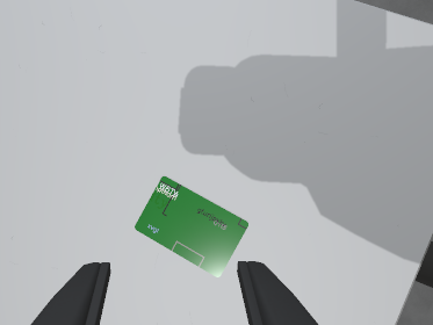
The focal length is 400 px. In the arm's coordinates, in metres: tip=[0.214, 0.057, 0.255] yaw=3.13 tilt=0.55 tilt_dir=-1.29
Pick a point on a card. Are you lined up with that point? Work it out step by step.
Card: at (192, 226)
Spot straight below the gripper: (220, 229)
Gap right in the picture ≈ -0.024 m
Gap up in the picture ≈ 0.002 m
Picture right, in the arm's axes = (cos(yaw), sin(yaw)) = (cos(3.13), sin(3.13)) = (-1.000, 0.012)
Picture up, in the arm's axes = (-sin(yaw), cos(yaw)) = (-0.012, -1.000)
Move = gap right × picture right + gap up × picture up = -0.024 × (-1.000, 0.012) + 0.002 × (-0.012, -1.000) = (0.024, -0.002) m
Goal = tip + move = (0.214, 0.057) + (0.024, -0.002) = (0.238, 0.055) m
Distance to move = √(0.024² + (-0.002)²) = 0.024 m
Lined up (within 0.02 m)? 0.024 ≥ 0.02, so no
